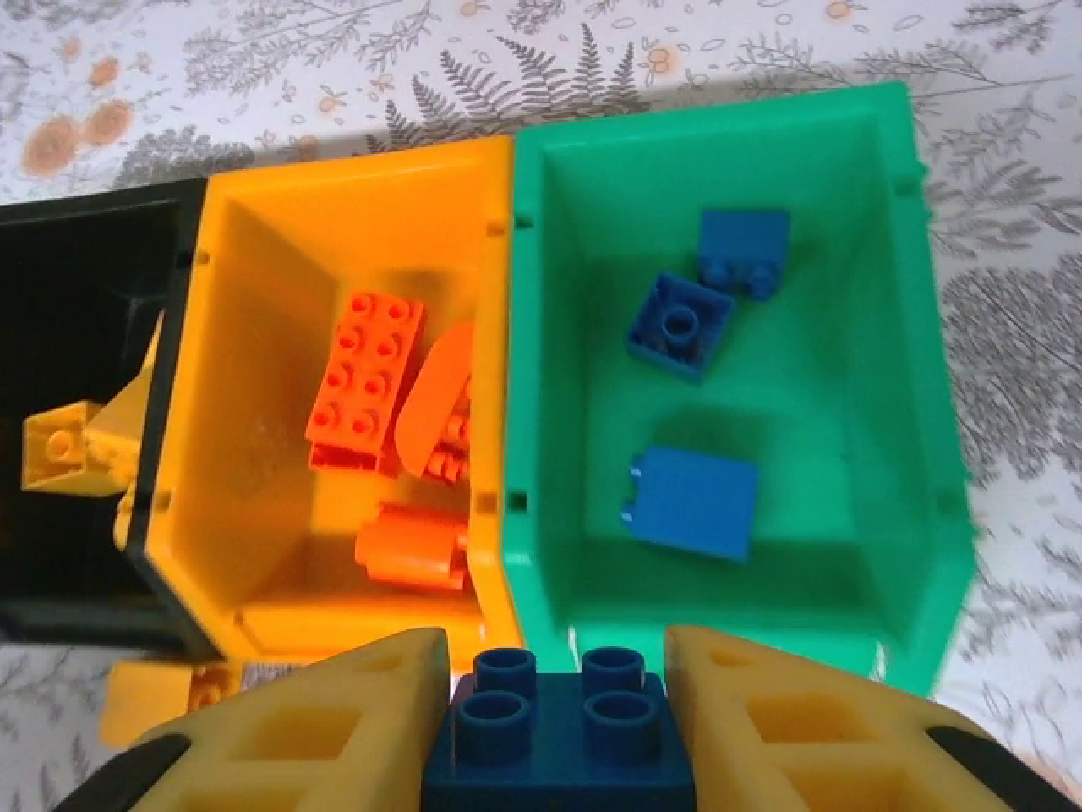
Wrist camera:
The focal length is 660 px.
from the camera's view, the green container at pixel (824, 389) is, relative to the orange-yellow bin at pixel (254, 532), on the right.
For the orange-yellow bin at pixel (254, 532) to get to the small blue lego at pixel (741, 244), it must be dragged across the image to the right.
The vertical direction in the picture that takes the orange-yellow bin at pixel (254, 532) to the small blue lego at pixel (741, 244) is up.
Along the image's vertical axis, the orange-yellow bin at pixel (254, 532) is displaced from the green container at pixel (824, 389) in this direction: down.
